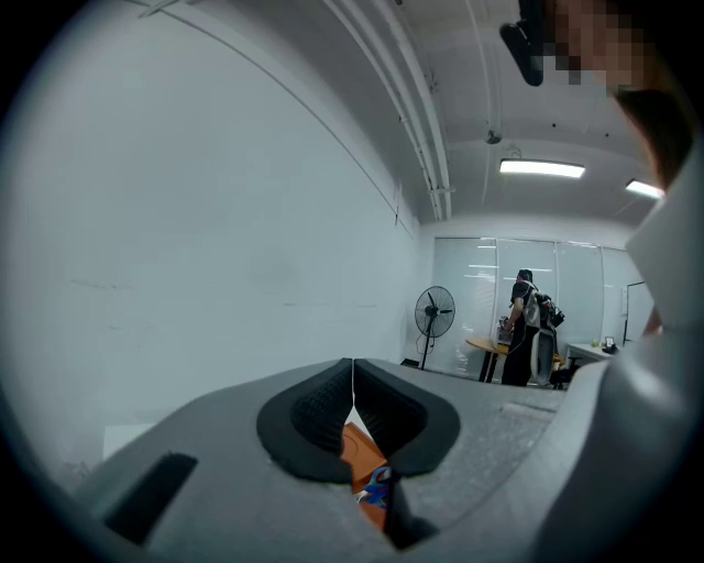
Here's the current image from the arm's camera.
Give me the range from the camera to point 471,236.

2.44 m

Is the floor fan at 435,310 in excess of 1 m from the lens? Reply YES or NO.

YES

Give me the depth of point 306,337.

0.81 m

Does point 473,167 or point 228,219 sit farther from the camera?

point 473,167

